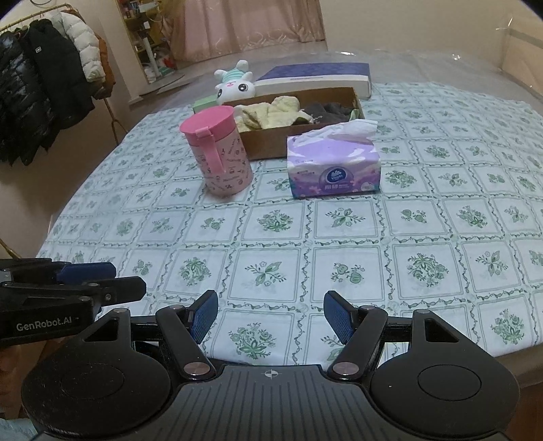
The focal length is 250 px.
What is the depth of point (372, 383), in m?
0.049
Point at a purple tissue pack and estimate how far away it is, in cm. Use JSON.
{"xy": [334, 169], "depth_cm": 34.0}
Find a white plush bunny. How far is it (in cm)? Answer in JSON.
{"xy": [234, 84], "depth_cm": 63.7}
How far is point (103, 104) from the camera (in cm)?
132.5
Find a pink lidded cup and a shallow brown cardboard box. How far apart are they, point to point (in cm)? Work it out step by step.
Pink lidded cup: pixel (219, 154), depth ≈ 37.2 cm
Shallow brown cardboard box: pixel (267, 145), depth ≈ 45.6 cm
Offset in the image plane ≈ 8.6 cm
Depth offset = 45.6 − 37.2 = 8.4 cm
Distance = √(offset in the image plane² + depth offset²) = √(8.6² + 8.4²) = 12.0 cm
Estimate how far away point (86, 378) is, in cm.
4.3
